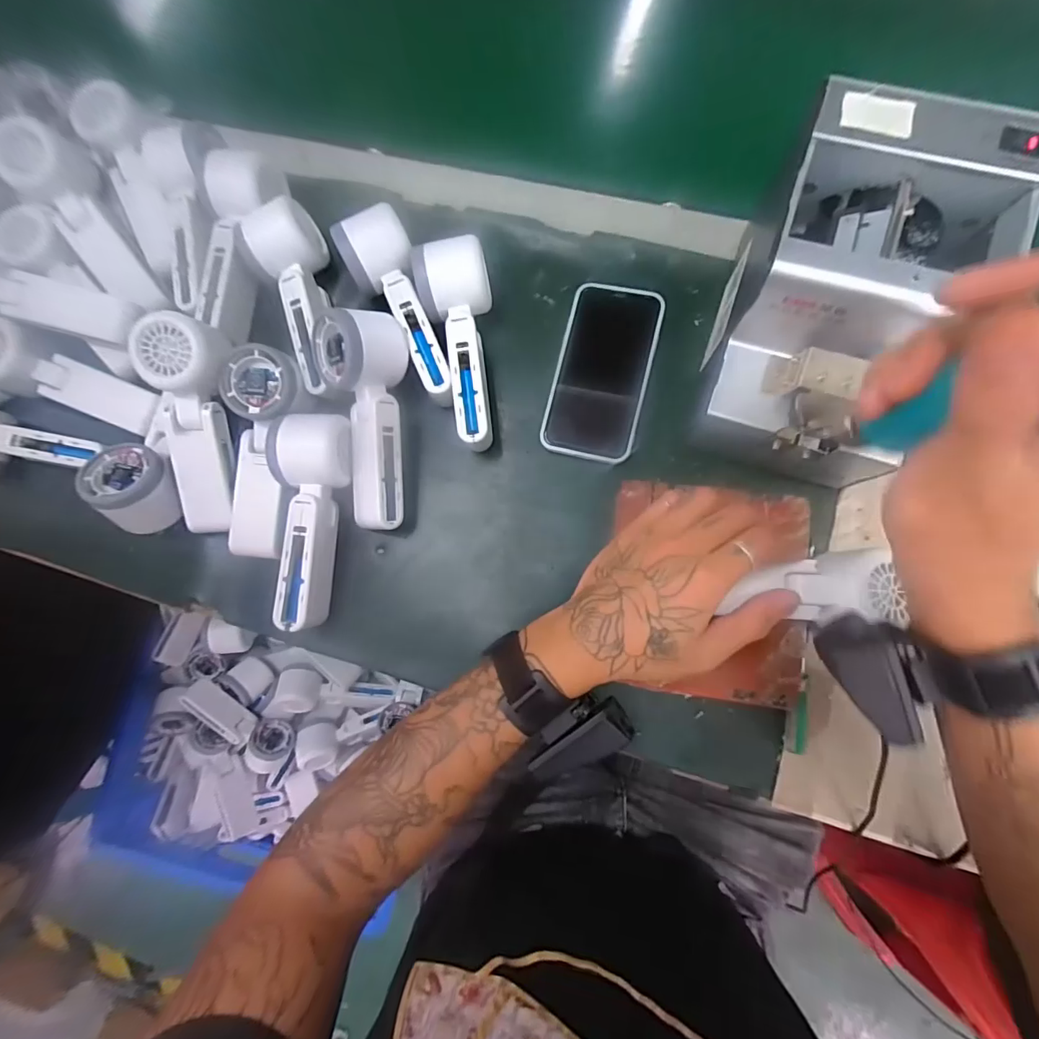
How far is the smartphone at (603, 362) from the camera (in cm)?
40.6
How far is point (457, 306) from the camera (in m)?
0.369
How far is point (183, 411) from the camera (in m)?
0.366
